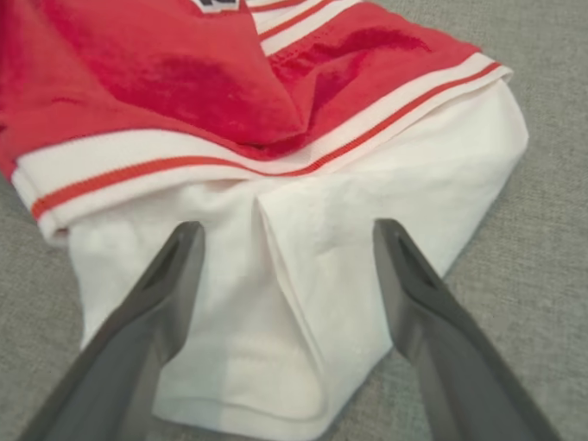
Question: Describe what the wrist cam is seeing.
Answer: A red garment with white and red striped trim lies with white fabric on a grey textured surface, with two dark gripper fingers in the foreground.

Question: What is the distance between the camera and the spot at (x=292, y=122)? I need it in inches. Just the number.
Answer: 5.1

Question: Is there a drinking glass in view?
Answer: No, no glass visible.

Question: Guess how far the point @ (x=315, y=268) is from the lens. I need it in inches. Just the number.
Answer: 4.4

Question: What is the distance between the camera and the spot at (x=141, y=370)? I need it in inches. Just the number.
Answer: 2.8

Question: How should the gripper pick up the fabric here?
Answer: Pinch a raised fold gently and lift slowly so the cloth doesn't slip or snag.

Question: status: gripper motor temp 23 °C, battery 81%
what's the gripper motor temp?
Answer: 23 °C

